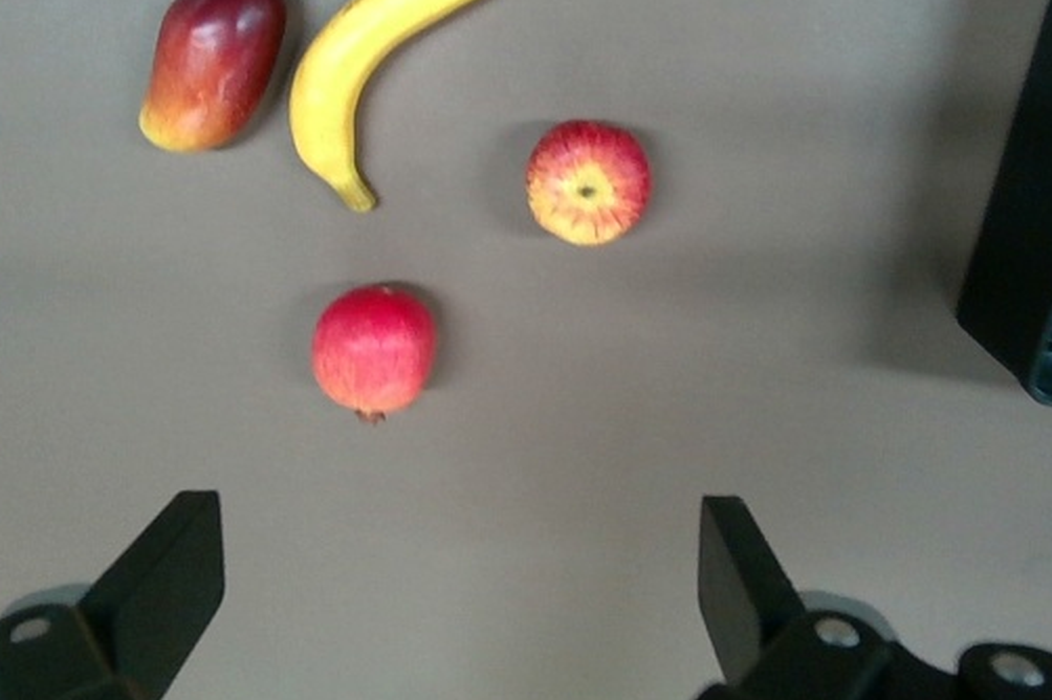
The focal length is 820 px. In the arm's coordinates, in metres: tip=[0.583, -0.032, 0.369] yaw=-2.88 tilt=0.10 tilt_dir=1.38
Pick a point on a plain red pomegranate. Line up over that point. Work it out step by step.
Plain red pomegranate: at (374, 351)
Spot straight below the gripper: (521, 224)
Error right in the image: about -0.088 m
Error up in the image: about -0.065 m
Image right, in the arm's axes = (cos(yaw), sin(yaw)) = (cos(-2.88), sin(-2.88)) = (-0.966, -0.259)
Image up, in the arm's axes = (-sin(yaw), cos(yaw)) = (0.259, -0.966)
Move = error right * image right + error up * image up = -0.088 * (-0.966, -0.259) + (-0.065) * (0.259, -0.966) = (0.068, 0.086) m
Target = tip + move = (0.583, -0.032) + (0.068, 0.086) = (0.651, 0.054) m
Length of the move = sqrt(0.068^2 + 0.086^2) = 0.110 m
Lined up before moving (within 0.02 m)? 0.110 >= 0.02, so no
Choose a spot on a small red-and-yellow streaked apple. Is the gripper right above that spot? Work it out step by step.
Small red-and-yellow streaked apple: at (587, 183)
Spot straight below the gripper: (521, 224)
Error right in the image: about 0.040 m
Error up in the image: about 0.035 m
Image right, in the arm's axes = (cos(yaw), sin(yaw)) = (cos(-2.88), sin(-2.88)) = (-0.966, -0.259)
Image up, in the arm's axes = (-sin(yaw), cos(yaw)) = (0.259, -0.966)
Move = error right * image right + error up * image up = 0.040 * (-0.966, -0.259) + 0.035 * (0.259, -0.966) = (-0.030, -0.044) m
Target = tip + move = (0.583, -0.032) + (-0.030, -0.044) = (0.553, -0.076) m
Length of the move = sqrt((-0.030)^2 + (-0.044)^2) = 0.053 m
Lined up (within 0.02 m)? 0.053 >= 0.02, so no
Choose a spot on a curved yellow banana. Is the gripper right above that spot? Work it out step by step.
Curved yellow banana: at (369, 57)
Spot straight below the gripper: (521, 224)
Error right in the image: about -0.086 m
Error up in the image: about 0.108 m
Image right, in the arm's axes = (cos(yaw), sin(yaw)) = (cos(-2.88), sin(-2.88)) = (-0.966, -0.259)
Image up, in the arm's axes = (-sin(yaw), cos(yaw)) = (0.259, -0.966)
Move = error right * image right + error up * image up = -0.086 * (-0.966, -0.259) + 0.108 * (0.259, -0.966) = (0.111, -0.082) m
Target = tip + move = (0.583, -0.032) + (0.111, -0.082) = (0.694, -0.114) m
Length of the move = sqrt(0.111^2 + (-0.082)^2) = 0.138 m
Lined up (within 0.02 m)? 0.138 >= 0.02, so no
